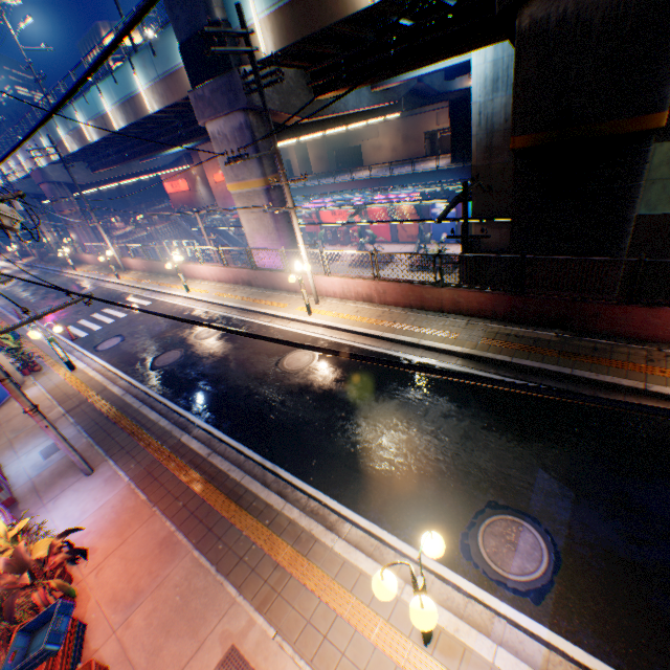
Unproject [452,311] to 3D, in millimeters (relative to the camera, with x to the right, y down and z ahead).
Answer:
(4128, -826, 11742)

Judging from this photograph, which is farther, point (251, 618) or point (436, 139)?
point (436, 139)

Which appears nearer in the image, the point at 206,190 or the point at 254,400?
the point at 254,400

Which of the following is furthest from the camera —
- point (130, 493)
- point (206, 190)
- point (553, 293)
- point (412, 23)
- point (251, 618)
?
point (206, 190)

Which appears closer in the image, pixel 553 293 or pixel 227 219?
pixel 553 293

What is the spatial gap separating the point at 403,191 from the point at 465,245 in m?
17.3

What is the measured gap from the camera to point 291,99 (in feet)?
51.6

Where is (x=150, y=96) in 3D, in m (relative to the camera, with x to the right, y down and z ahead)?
(-10.39, -13.40, 18.84)

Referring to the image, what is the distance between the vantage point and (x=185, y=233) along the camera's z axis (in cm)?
4684

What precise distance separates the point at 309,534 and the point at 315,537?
15 centimetres

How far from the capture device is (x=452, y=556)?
5.75 metres

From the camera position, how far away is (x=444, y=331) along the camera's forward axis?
11.1 metres

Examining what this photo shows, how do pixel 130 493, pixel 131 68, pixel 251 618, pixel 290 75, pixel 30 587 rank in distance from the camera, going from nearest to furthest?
pixel 251 618, pixel 30 587, pixel 130 493, pixel 290 75, pixel 131 68

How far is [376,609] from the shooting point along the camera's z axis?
518 centimetres

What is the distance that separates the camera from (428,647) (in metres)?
4.69

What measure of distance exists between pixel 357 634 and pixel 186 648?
272 centimetres

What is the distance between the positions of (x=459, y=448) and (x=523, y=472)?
1.30 metres

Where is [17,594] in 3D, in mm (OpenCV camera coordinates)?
(-4868, 3970, 5133)

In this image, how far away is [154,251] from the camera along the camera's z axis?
4691 centimetres

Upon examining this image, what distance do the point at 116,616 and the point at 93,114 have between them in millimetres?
29670

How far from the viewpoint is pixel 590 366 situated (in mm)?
8438

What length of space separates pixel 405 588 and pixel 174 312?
1730cm

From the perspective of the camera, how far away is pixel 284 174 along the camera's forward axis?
12.2 meters
